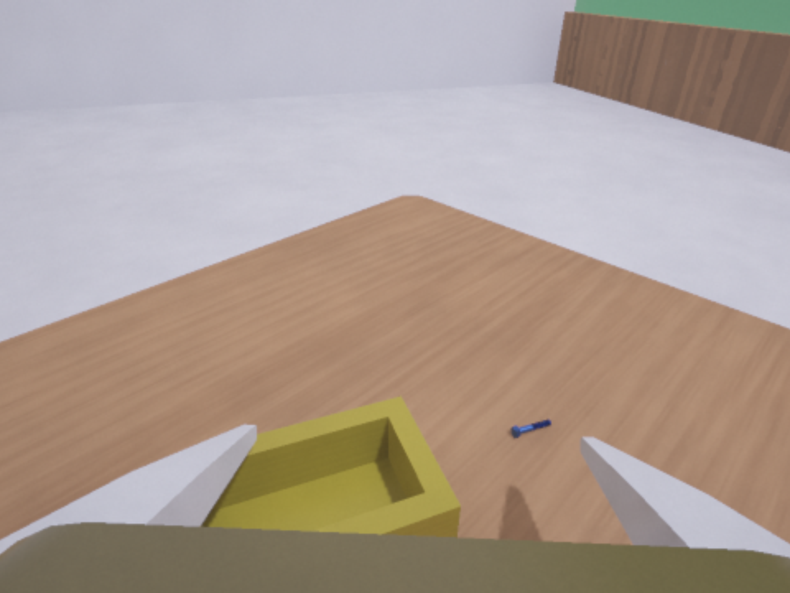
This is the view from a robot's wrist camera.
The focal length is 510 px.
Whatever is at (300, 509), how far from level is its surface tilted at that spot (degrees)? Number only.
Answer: 0
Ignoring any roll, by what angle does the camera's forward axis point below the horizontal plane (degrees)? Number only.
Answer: 32
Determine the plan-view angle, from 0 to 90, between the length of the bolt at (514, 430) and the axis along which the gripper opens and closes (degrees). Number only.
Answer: 22
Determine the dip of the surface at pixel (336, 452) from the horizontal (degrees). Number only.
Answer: 90
